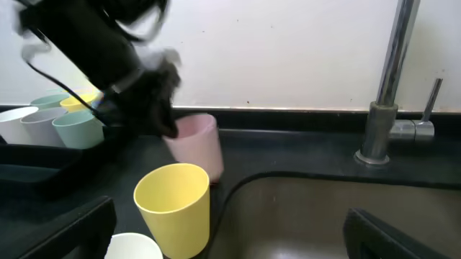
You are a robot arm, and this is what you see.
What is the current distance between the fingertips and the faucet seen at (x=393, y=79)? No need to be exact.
Distance is 13 in.
